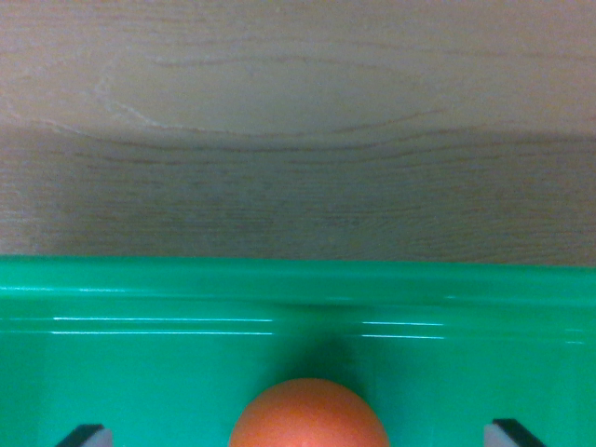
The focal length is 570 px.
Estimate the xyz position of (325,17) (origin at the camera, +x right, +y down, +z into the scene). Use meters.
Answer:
(0.013, -0.116, 0.312)

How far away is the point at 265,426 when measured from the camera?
0.761 feet

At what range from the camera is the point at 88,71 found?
311 millimetres

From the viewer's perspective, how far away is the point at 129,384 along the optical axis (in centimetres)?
29.2

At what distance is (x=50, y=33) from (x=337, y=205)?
18.3 centimetres

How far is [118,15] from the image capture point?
0.31m

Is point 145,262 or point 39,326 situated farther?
point 39,326

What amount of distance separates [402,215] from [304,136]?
68 millimetres

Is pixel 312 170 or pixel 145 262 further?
pixel 312 170

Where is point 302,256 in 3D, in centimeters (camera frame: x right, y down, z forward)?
(0.0, 1.4, 30.3)

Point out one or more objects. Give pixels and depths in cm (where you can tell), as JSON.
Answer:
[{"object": "green tray", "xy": [168, 307]}, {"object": "orange fruit", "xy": [309, 417], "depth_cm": 23.0}]

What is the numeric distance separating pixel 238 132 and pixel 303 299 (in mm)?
159

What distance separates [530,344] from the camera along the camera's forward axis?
29.4 cm

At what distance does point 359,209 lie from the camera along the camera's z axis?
303 mm

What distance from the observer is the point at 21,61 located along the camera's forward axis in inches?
12.31

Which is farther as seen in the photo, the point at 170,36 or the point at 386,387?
the point at 170,36

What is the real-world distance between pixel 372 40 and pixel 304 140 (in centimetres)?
6.6

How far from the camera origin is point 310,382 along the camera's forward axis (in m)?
0.25
